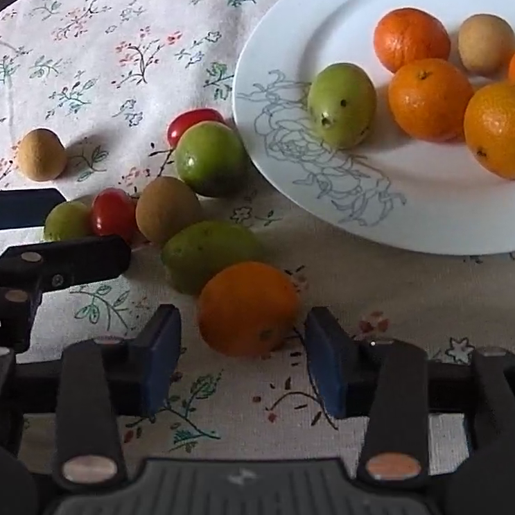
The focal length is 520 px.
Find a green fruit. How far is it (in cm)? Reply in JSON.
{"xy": [342, 100], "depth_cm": 19.2}
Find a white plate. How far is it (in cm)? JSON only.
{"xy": [399, 191], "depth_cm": 18.1}
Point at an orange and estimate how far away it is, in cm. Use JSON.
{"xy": [430, 91], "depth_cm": 17.8}
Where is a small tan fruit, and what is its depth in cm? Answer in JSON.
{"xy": [41, 154], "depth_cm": 25.9}
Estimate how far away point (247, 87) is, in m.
0.237
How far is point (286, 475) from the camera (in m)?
0.056
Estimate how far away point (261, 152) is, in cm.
20.9
